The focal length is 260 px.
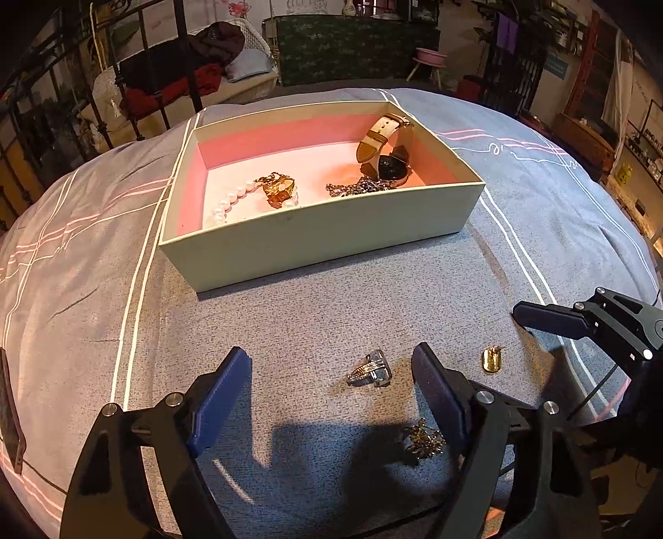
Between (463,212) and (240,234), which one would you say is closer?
(240,234)

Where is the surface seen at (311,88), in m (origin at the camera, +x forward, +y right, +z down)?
(1.745, -0.170, -1.656)

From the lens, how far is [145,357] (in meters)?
0.128

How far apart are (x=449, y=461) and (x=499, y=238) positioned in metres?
0.168

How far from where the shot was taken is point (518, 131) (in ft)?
1.016

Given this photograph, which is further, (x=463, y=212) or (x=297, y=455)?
(x=463, y=212)

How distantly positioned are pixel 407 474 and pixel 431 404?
42 millimetres

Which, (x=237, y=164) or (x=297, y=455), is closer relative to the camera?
(x=297, y=455)

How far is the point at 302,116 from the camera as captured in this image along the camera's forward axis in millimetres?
206

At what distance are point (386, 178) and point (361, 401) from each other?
0.557ft

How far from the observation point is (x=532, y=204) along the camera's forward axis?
0.202 m

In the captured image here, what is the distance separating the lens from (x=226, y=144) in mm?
205

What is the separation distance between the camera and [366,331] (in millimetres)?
133

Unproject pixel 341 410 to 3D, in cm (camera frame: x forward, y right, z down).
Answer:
(11.0, 0.5, 6.2)

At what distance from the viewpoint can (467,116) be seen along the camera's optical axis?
0.311 metres

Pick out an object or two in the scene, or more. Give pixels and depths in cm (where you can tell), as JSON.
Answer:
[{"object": "bedspread", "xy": [539, 199], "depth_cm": 20.9}, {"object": "silver chain", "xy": [356, 189]}, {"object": "small gold ornament", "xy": [423, 442], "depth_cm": 9.6}, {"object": "pearl strand", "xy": [230, 201]}, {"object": "watch", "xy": [390, 145]}, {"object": "gold pendant", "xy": [492, 360], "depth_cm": 12.0}]

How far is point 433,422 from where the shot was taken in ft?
0.343

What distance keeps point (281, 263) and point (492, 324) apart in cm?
13.6
